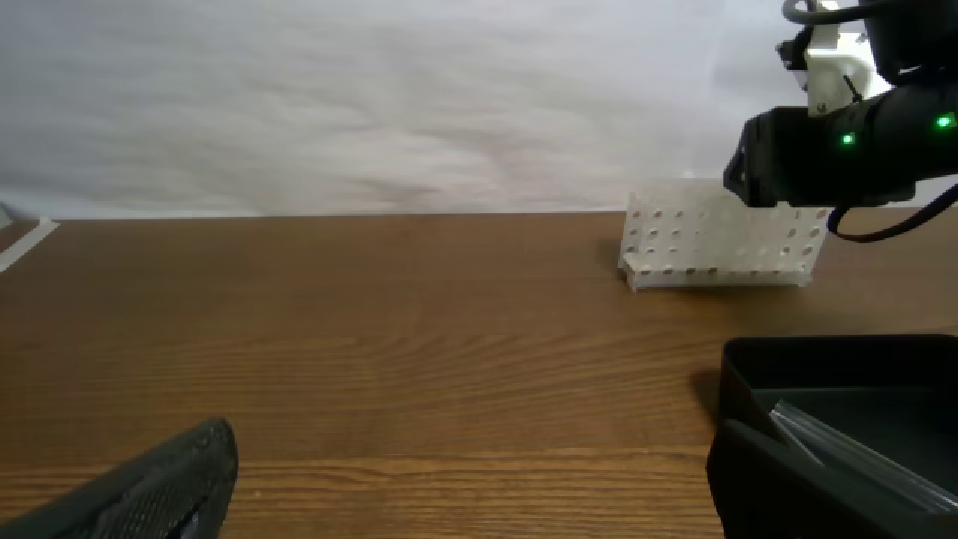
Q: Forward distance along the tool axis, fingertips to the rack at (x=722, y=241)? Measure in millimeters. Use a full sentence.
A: The fingertips would come level with the rack at (x=722, y=241) after a forward move of 352 mm.
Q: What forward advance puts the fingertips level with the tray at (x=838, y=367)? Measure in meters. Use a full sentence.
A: Moving straight along its axis, the tool tip reaches the level of the tray at (x=838, y=367) after 0.213 m.
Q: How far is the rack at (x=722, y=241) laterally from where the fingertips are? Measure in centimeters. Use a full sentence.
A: Lining my fingers up with the rack at (x=722, y=241) takes a sideways move of 22.6 cm to the right.
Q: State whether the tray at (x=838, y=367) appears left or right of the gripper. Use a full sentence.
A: To line up with the tray at (x=838, y=367), the gripper must shift right.
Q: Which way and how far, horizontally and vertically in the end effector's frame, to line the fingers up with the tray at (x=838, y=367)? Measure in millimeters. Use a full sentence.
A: The sideways and vertical offset from the gripper's axis to the tray at (x=838, y=367) is 257 mm to the right and 139 mm down.
